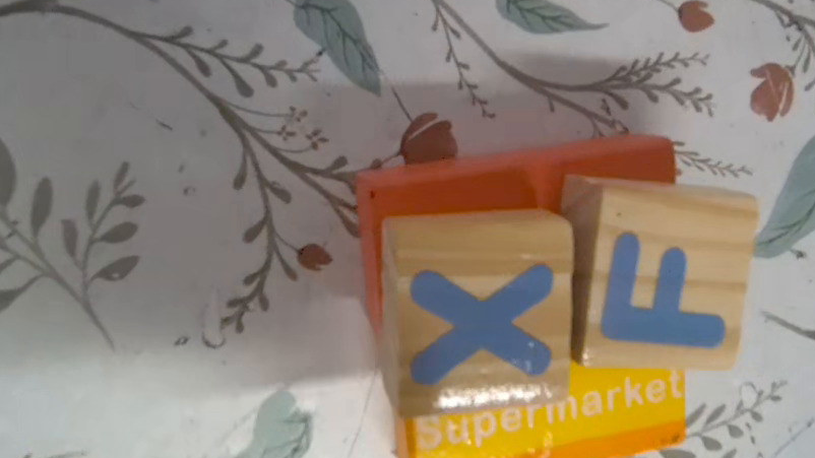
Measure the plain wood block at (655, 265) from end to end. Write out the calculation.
Real size ≈ 3.0 cm
Edge pixels: (648, 366), (662, 184)
Apparent size = √((662 - 648)² + (366 - 184)²) = 183 px
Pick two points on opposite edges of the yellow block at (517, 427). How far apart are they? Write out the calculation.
Real size ≈ 5.9 cm
Edge pixels: (398, 453), (684, 392)
Apparent size = √((684 - 398)² + (453 - 392)²) = 292 px
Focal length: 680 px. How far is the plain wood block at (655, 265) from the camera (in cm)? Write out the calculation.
Distance from the camera = focal length × real size / apparent size = 680 × 3.0 / 183 = 11.1 cm
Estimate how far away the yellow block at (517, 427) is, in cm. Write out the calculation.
Distance from the camera = focal length × real size / apparent size = 680 × 5.9 / 292 = 13.7 cm
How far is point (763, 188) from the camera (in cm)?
15.2
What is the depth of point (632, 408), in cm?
13.6
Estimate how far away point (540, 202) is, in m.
0.13
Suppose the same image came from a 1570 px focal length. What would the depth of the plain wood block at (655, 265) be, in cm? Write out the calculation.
Distance from the camera = focal length × real size / apparent size = 1570 × 3.0 / 183 = 25.7 cm
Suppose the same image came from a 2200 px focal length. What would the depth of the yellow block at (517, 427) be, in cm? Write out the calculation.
Distance from the camera = focal length × real size / apparent size = 2200 × 5.9 / 292 = 44.5 cm
